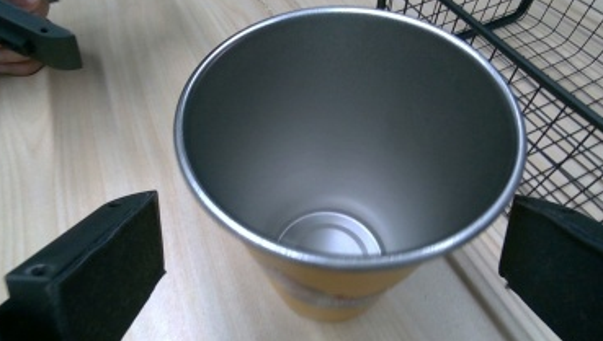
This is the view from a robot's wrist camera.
the cup near (350, 168) z-depth (cm) = 16
point (257, 2) distance from viewpoint (cm) = 32
point (345, 212) depth from viewpoint (cm) = 18
the cup near (350, 168) to point (169, 87) dist (cm) = 17
point (572, 163) observed depth (cm) = 21
farther item, point (286, 181) vs point (139, 57) = point (139, 57)
